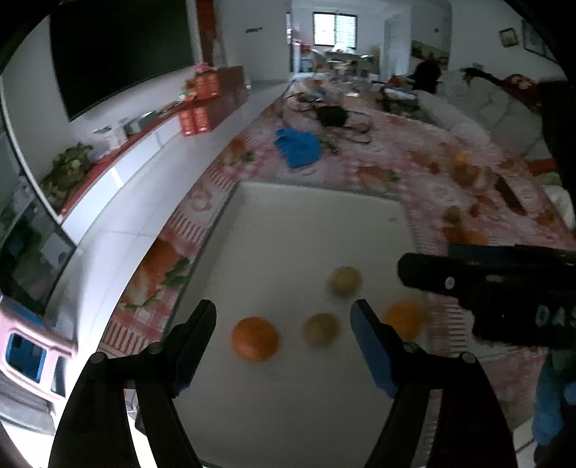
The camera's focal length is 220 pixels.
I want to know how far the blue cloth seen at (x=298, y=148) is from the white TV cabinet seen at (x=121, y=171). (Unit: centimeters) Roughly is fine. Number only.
148

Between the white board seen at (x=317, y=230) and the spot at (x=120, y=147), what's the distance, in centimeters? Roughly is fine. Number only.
172

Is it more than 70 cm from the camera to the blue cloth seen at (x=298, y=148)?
No.

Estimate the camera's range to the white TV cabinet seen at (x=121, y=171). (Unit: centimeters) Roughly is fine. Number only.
121

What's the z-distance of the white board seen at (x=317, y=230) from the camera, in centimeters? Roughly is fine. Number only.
25

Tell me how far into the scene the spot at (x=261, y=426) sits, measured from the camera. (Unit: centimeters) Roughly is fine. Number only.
13

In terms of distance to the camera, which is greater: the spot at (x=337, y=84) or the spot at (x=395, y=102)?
spot at (x=337, y=84)

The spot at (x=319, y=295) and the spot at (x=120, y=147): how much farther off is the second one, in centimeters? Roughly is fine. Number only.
100

